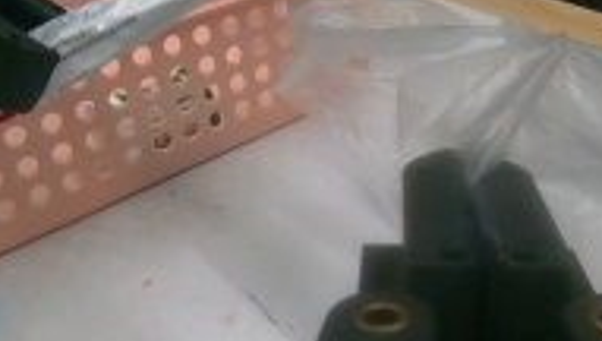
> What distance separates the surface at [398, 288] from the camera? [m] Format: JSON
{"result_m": 0.079}
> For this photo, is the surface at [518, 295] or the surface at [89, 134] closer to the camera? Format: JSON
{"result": "surface at [518, 295]"}
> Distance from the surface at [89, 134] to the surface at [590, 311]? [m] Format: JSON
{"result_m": 0.283}
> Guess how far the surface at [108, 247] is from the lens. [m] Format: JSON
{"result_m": 0.319}
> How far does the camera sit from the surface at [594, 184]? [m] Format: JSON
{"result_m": 0.295}
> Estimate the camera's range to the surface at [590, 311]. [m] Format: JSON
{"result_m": 0.068}
